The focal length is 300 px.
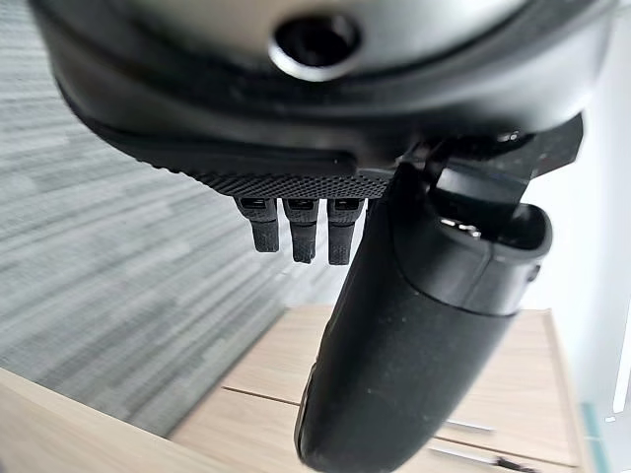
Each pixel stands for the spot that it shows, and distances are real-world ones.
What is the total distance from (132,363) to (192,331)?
0.162 metres

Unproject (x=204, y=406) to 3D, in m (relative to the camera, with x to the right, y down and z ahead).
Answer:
(-0.330, 0.415, 0.789)

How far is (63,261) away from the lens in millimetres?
598

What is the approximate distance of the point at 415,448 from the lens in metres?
0.074

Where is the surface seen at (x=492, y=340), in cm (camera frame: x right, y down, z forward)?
(3.3, 1.9, 6.1)

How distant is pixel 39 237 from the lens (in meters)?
0.568

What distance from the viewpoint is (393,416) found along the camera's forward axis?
69 mm

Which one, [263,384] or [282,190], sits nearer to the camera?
[282,190]

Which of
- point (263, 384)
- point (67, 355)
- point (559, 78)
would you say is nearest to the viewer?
point (559, 78)

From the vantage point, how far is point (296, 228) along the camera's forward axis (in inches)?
6.67

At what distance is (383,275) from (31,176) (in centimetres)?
77.8

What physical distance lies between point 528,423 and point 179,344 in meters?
0.791

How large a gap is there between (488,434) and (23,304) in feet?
2.779

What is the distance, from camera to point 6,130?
1.755ft

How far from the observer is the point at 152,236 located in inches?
29.87

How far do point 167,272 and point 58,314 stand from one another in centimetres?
23.8

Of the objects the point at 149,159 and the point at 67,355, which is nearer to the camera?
the point at 149,159

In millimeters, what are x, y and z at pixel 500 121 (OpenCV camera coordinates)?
(29, -22, 52)

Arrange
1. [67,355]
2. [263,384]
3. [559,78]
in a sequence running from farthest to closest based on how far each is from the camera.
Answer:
[263,384] > [67,355] > [559,78]

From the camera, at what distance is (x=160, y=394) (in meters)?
0.743

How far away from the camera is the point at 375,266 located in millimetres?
62

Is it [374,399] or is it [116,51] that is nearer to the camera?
[116,51]
